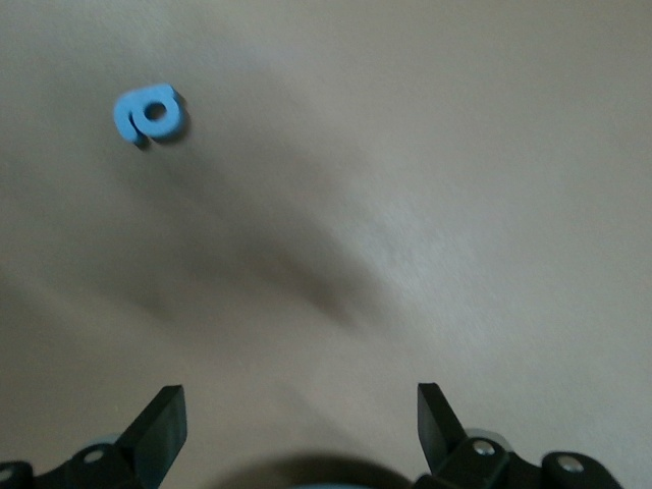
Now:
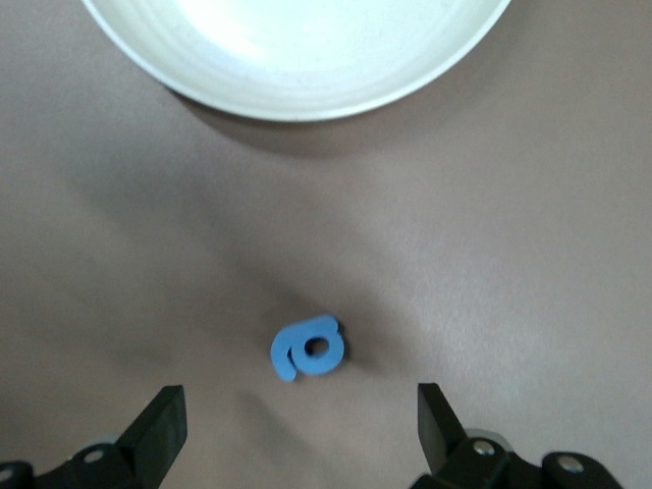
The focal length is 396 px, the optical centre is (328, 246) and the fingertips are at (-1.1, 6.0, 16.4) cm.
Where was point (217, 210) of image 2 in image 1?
out of view
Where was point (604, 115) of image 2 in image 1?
out of view
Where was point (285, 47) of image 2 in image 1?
out of view
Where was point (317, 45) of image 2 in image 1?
out of view
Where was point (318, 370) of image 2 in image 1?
[156, 132]
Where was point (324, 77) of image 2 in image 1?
out of view
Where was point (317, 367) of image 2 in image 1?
[156, 129]
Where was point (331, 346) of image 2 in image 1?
[168, 111]
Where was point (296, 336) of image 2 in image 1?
[136, 101]
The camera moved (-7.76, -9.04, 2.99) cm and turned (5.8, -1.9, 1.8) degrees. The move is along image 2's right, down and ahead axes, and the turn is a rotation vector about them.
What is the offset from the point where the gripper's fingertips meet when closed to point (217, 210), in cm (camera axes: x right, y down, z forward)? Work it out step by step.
Same point in image 1: out of view, so can't triangulate
Depth by eye ≈ 18.3 cm
Right of the camera = (x − centre x) × depth / focal length = (217 − 328) × 18.3 / 396 = -5.1 cm
Down from the camera = (y − centre y) × depth / focal length = (210 − 246) × 18.3 / 396 = -1.7 cm
From the fingertips = (right, down, depth) − fingertips = (-5.1, -1.7, 18.3) − (-1.1, 6.0, 16.4) = (-4.0, -7.7, 1.9) cm
Would closing now pinch that exact spot? no
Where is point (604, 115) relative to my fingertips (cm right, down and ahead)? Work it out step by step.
Same point in image 1: out of view, so can't triangulate
Depth by eye ≈ 18.2 cm
Right of the camera ≈ 12.9 cm
Down from the camera ≈ -6.1 cm
From the fingertips = (right, down, depth) − fingertips = (12.9, -6.1, 18.2) − (-1.1, 6.0, 16.4) = (14.0, -12.1, 1.8) cm
Would closing now pinch that exact spot? no
